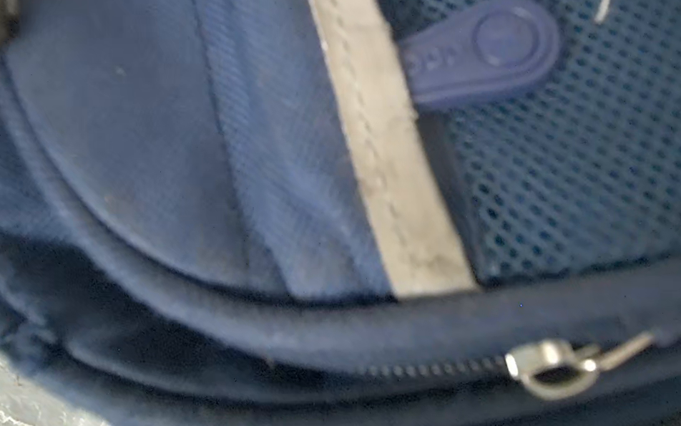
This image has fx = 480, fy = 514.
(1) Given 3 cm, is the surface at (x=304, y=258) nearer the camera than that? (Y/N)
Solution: N
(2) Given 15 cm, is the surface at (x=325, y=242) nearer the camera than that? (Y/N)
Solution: Y
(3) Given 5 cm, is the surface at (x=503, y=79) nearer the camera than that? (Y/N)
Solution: N
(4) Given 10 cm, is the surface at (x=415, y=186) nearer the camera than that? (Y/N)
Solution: Y
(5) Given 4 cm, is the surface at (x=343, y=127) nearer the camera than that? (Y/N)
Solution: N
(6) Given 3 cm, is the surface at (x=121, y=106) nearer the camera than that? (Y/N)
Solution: N
